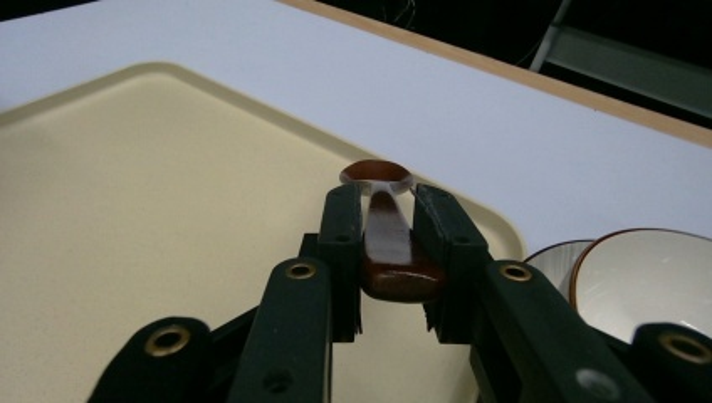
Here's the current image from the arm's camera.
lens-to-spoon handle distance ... 0.092m
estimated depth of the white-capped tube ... not found
